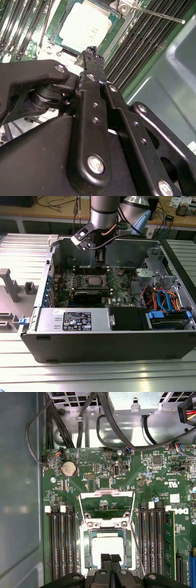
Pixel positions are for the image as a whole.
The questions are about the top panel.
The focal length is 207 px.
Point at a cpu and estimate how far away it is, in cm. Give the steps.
Position in the image: (84, 27)
Endpoints: (73, 48), (96, 9)
Size in the image = sqrt((96 - 73)^2 + (48 - 9)^2) = 45 px
True size ≈ 4.6 cm
Depth = focal length * true size / size in the image = 207 * 4.6 / 45 = 21.2 cm
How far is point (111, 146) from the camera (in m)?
0.085
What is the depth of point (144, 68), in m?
0.235
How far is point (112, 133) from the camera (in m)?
0.094
